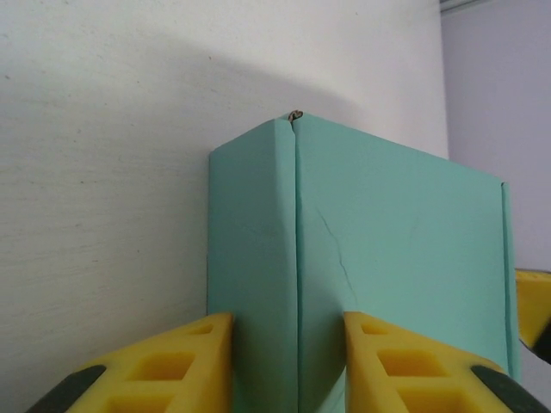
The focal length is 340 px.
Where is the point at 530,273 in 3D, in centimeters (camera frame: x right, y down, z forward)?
(18.0, 4.6, 23.3)

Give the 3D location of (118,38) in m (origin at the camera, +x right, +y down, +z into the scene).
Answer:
(-0.040, -0.043, 0.086)

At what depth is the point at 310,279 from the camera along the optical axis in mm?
85

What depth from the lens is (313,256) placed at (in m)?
0.087

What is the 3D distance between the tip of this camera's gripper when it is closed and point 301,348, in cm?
1.3

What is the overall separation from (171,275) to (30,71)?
0.193 ft

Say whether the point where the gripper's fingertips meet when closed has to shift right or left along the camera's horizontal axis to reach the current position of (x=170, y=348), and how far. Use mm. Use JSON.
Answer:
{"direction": "left", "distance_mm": 24}

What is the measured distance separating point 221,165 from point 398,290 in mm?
70

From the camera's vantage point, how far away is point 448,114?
0.696 metres

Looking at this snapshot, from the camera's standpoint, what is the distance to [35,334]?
0.068 m

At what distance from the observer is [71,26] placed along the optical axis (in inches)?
2.99

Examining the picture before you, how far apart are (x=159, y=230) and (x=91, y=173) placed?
24 millimetres

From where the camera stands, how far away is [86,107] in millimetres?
78

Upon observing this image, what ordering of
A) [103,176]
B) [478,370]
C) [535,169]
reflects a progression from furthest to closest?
1. [535,169]
2. [103,176]
3. [478,370]

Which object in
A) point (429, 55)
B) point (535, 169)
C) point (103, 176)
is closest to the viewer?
point (103, 176)

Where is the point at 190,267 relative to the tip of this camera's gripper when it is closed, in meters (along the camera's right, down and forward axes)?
(-0.027, -0.016, 0.010)

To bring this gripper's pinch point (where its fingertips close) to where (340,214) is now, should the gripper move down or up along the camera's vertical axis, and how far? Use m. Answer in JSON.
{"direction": "up", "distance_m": 0.032}

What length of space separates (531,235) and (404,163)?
664mm

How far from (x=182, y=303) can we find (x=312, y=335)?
1.57 inches

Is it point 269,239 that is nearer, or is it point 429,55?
point 269,239

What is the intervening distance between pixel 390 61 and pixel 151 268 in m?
0.299

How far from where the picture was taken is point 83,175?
7.7 cm

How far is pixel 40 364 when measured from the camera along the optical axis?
0.068 meters

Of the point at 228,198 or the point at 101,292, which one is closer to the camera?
the point at 101,292

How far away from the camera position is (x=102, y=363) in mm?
66

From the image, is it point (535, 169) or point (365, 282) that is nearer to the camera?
point (365, 282)

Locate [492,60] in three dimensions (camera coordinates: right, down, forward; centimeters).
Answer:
(42.9, -28.5, 65.4)
